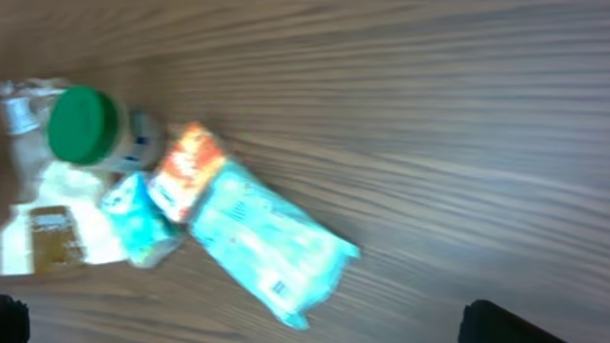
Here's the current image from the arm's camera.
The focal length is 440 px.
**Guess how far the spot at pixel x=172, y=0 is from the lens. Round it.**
Maybe 44cm.

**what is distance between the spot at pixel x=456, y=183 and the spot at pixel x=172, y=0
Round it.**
~32cm

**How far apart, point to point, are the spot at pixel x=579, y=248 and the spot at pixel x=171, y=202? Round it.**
~29cm

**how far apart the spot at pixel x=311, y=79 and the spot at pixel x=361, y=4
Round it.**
Roughly 7cm.

